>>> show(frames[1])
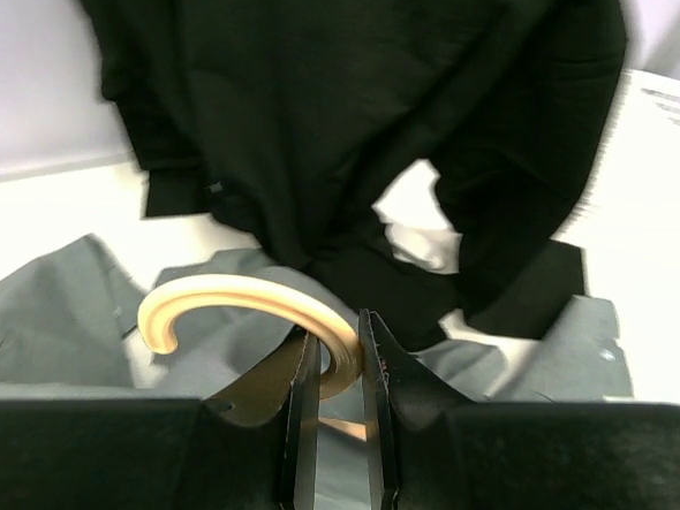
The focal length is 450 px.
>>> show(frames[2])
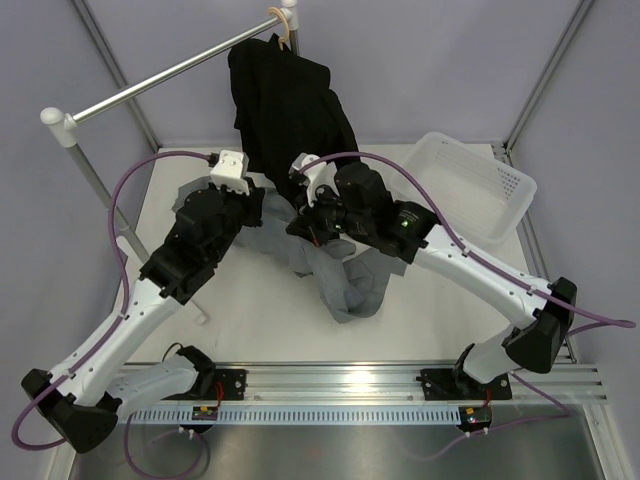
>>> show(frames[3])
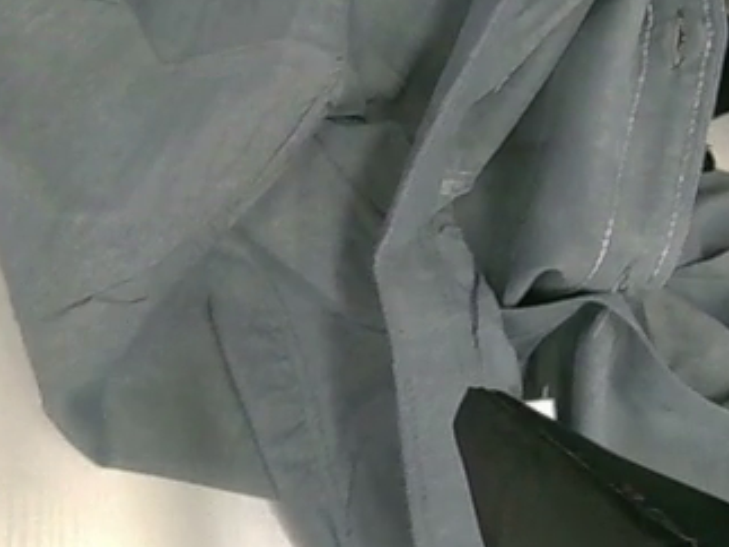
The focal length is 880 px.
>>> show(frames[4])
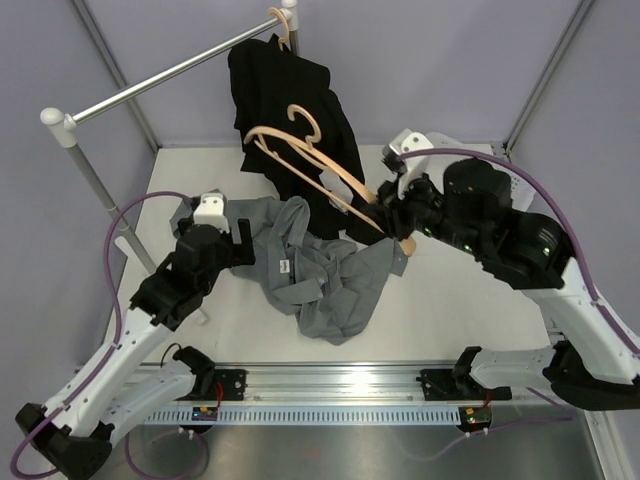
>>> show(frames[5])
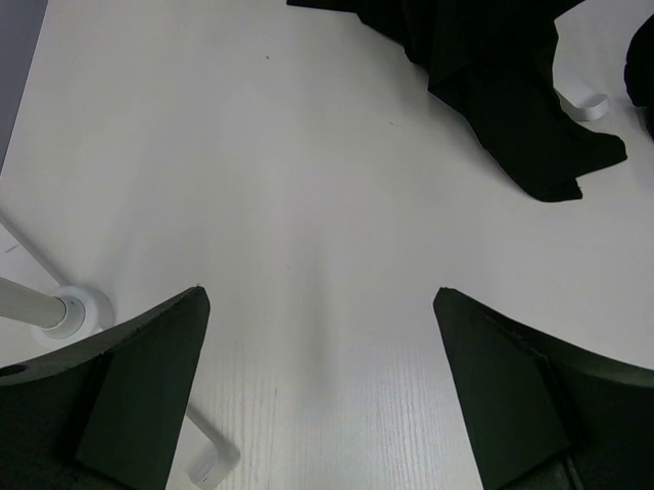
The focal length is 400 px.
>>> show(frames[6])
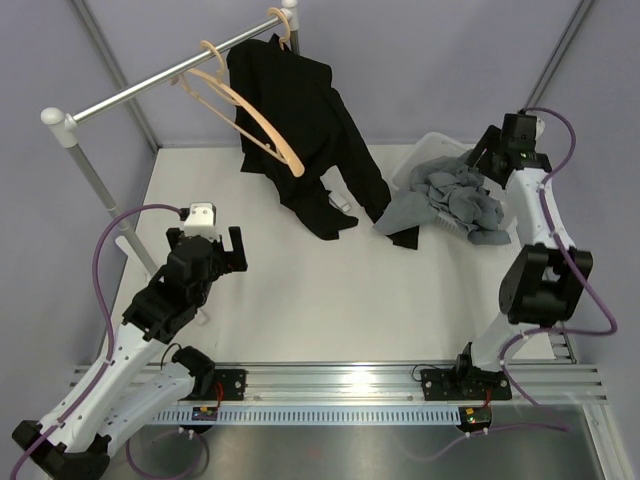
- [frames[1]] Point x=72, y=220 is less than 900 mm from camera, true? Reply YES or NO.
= YES
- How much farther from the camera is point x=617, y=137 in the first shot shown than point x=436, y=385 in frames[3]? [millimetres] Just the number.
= 389
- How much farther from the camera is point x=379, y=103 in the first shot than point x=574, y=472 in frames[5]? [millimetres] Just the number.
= 230
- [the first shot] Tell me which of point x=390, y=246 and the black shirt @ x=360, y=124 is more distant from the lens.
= point x=390, y=246
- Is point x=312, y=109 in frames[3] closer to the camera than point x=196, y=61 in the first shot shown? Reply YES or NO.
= YES
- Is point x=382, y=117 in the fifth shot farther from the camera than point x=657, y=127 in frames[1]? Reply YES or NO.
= NO
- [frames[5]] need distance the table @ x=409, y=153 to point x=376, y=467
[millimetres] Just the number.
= 296
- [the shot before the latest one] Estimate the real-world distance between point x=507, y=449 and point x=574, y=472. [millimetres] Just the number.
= 24
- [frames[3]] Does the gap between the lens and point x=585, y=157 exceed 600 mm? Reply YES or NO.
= NO
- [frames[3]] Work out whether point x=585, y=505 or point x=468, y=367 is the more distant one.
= point x=468, y=367
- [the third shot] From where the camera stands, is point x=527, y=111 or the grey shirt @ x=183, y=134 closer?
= grey shirt @ x=183, y=134
